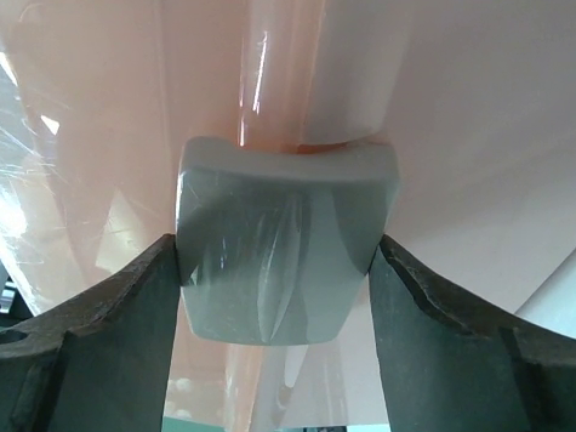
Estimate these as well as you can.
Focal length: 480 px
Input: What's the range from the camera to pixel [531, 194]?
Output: 148 millimeters
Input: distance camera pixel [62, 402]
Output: 64 millimeters
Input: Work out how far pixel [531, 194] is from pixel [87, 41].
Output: 138 millimeters
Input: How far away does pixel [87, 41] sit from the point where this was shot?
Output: 119 millimeters
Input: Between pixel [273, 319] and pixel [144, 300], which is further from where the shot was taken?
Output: Pixel [273, 319]
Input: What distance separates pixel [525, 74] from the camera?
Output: 120 millimeters
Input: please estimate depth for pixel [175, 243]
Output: 133 millimeters
